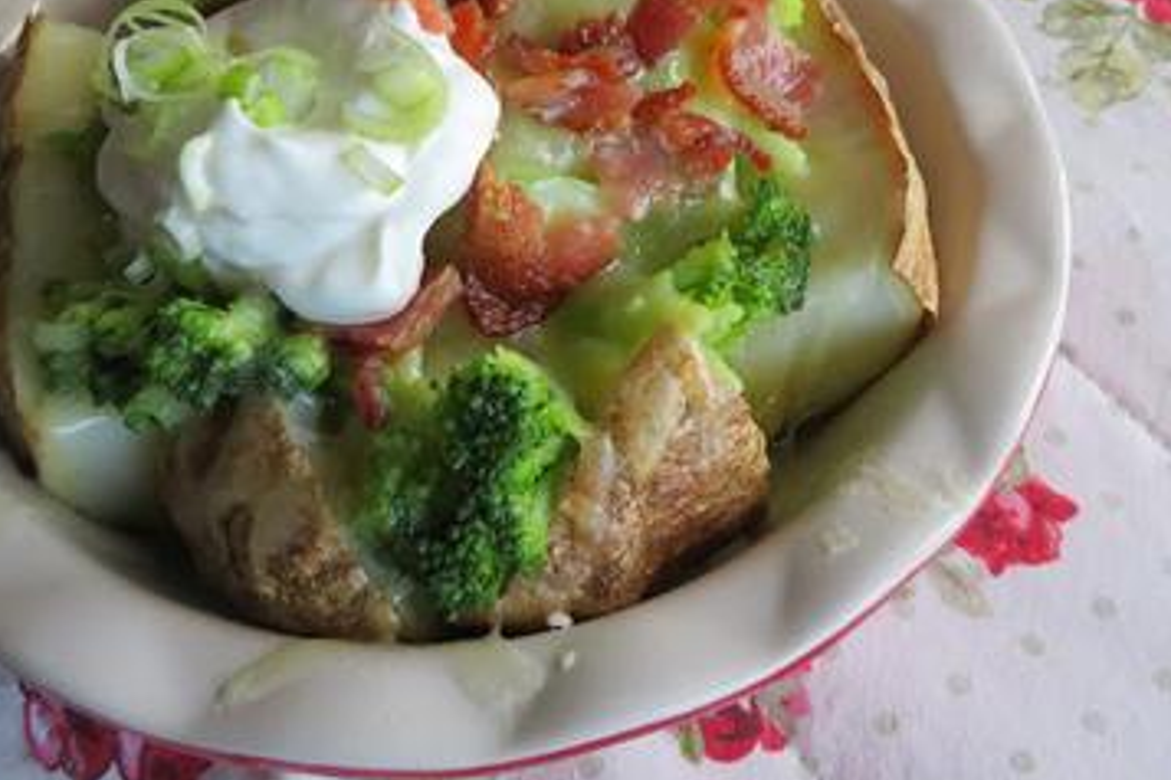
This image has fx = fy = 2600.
**The broccoli floret near x=168, y=352: how long, in millimetres?**
39 millimetres

